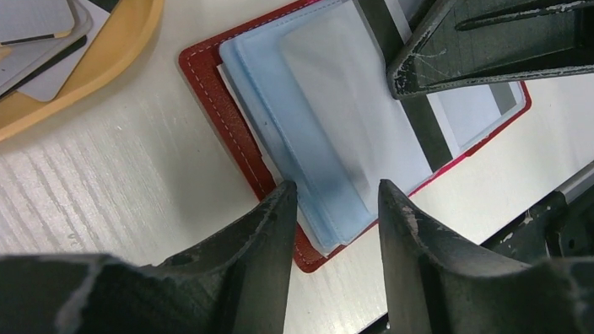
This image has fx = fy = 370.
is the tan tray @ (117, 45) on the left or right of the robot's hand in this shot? Left.
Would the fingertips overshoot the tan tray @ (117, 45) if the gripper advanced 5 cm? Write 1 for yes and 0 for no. 1
